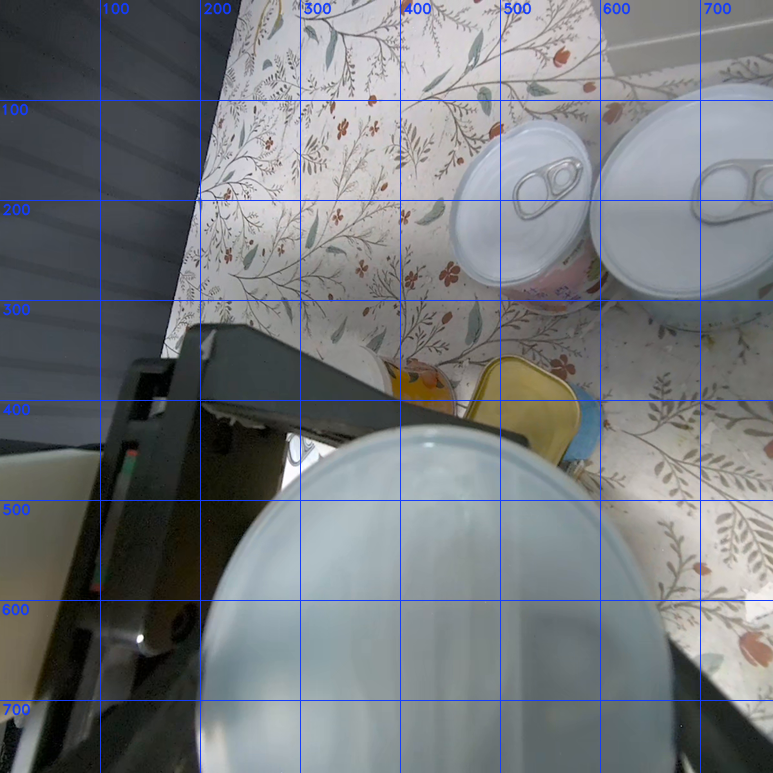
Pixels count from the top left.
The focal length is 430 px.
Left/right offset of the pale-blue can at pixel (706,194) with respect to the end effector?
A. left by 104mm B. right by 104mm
B

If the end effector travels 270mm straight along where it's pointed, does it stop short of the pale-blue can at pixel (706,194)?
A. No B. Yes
A

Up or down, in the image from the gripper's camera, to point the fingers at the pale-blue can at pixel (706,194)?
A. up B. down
A

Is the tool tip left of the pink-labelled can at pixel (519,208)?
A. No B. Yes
B

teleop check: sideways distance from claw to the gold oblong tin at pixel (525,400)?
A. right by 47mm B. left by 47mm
A

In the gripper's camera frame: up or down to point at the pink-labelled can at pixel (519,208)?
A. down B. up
B

